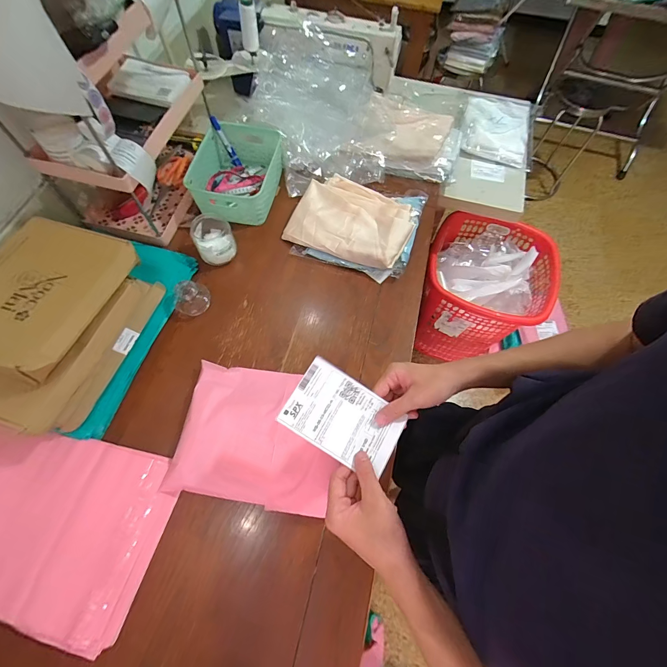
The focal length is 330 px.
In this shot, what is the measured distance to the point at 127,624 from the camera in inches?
20.15

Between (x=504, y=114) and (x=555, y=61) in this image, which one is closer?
(x=504, y=114)

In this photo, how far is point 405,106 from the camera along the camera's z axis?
942 mm

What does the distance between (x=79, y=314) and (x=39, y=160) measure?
1.057ft

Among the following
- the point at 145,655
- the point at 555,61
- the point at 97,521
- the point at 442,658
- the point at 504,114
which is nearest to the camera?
the point at 442,658

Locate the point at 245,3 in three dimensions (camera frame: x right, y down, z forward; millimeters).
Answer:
(-223, -837, 837)

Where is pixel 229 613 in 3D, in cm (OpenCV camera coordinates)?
(-16.1, 43.3, 50.9)

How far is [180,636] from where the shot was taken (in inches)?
19.76

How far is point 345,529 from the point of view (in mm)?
373

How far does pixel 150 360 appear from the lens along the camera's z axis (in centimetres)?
71.7

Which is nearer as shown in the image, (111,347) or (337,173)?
(111,347)

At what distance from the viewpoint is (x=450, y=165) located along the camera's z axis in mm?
893

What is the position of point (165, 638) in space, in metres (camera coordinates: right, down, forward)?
(-0.256, 0.465, 0.502)

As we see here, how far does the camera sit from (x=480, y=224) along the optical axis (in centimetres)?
124.3

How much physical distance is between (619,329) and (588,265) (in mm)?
1789

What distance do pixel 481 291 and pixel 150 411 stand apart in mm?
1040

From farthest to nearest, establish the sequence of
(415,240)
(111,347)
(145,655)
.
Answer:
(415,240), (111,347), (145,655)

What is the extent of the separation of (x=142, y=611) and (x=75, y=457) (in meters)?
0.280

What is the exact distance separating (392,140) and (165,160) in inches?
25.21

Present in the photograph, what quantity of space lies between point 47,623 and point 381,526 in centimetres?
55.9

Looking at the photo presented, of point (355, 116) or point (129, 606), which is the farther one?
point (355, 116)

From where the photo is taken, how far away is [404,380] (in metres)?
0.449

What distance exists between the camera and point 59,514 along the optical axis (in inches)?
22.23
